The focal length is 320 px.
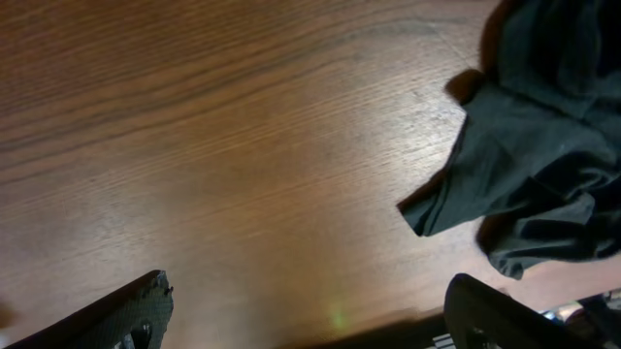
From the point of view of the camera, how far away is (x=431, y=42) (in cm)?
17.4

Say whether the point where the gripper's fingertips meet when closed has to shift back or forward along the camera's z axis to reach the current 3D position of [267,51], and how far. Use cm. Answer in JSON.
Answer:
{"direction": "forward", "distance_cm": 7.1}

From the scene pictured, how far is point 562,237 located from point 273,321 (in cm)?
26.2

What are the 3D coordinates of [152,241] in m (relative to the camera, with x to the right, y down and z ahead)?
(-0.115, 0.051, 0.232)

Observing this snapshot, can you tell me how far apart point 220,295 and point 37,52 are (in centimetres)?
21.7

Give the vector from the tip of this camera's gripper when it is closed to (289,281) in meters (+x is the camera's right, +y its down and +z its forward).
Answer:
(-0.016, 0.062, 0.186)

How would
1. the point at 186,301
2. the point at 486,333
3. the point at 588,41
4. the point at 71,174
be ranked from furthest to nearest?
the point at 186,301, the point at 71,174, the point at 588,41, the point at 486,333

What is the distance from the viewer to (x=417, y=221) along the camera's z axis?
0.249m

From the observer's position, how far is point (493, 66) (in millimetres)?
187

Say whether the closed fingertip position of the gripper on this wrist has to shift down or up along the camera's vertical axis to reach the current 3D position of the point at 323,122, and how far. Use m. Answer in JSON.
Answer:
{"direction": "up", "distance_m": 0.066}

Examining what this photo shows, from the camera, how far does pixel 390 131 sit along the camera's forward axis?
204 mm

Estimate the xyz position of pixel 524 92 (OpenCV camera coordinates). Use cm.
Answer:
(12.5, -4.7, 18.0)

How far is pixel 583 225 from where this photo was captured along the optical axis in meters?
0.237

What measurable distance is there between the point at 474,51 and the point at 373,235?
151mm

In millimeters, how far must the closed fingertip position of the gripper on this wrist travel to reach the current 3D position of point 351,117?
125

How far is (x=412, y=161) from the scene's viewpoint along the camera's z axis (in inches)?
8.70

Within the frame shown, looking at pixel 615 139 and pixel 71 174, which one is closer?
pixel 71 174

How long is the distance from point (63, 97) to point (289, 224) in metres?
0.159

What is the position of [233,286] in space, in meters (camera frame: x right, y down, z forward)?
(-0.065, 0.099, 0.274)

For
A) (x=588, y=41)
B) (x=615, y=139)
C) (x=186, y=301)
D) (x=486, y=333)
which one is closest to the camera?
(x=486, y=333)

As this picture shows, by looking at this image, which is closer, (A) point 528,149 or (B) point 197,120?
(B) point 197,120

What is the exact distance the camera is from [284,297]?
0.965 feet

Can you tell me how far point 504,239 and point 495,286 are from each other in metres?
0.106

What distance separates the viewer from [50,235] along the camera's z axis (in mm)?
216

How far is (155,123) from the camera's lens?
0.180 m

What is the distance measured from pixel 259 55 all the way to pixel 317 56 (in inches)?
1.23
